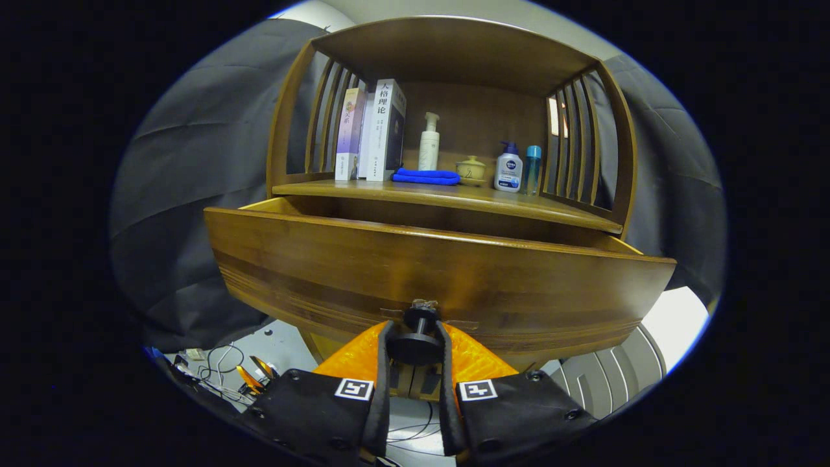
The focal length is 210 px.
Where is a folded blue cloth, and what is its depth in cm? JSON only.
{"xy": [426, 176], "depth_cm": 38.9}
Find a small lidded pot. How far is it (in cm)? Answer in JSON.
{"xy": [471, 170], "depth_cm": 43.1}
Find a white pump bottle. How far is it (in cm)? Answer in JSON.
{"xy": [428, 143], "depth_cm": 41.6}
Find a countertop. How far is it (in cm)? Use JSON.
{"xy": [447, 198], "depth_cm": 23.0}
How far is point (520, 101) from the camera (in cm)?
41.6
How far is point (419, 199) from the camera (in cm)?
23.3
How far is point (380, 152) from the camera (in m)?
0.354
